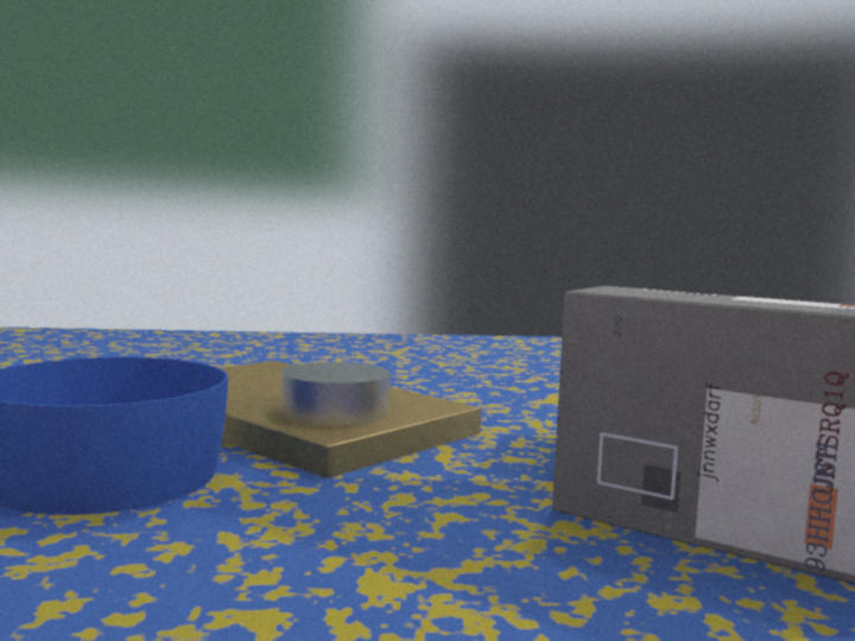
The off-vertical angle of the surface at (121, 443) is 6°.
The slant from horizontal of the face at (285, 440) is 89°.
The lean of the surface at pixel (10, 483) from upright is 11°.
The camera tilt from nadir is 83°.
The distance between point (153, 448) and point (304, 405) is 8.3 centimetres.
